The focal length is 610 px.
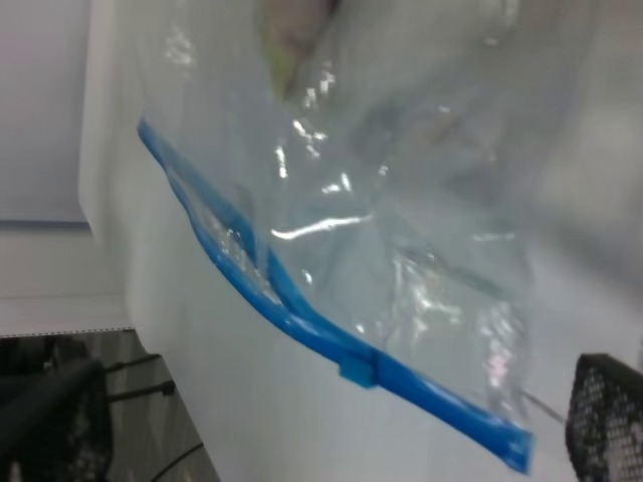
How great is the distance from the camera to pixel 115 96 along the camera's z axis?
2.072 ft

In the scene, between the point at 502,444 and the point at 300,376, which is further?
the point at 300,376

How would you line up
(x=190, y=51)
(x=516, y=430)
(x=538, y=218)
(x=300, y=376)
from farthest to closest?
(x=190, y=51), (x=300, y=376), (x=538, y=218), (x=516, y=430)

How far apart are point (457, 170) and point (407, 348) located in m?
0.068

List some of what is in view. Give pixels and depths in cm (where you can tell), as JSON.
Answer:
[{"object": "zipper strip", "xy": [292, 314]}, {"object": "bag", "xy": [402, 201], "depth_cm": 22.5}, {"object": "small blue slider", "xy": [359, 371], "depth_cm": 16.3}]

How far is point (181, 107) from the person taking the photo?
0.444 m

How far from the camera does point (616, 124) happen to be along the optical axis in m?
0.155

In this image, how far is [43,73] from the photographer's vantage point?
0.781 meters

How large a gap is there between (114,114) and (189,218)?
26.9 cm

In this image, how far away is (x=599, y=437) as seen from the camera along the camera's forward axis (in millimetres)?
118

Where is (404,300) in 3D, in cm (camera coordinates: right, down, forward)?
(3.0, 2.2, 22.5)

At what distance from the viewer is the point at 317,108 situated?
0.903 feet

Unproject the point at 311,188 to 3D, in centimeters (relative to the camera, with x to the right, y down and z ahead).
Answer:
(-0.5, -2.5, 28.1)

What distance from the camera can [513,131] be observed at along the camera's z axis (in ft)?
0.598

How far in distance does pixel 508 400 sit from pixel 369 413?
0.074 meters

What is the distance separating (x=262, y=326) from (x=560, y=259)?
0.630 feet

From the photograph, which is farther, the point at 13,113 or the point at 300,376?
the point at 13,113

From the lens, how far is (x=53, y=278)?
134.7cm
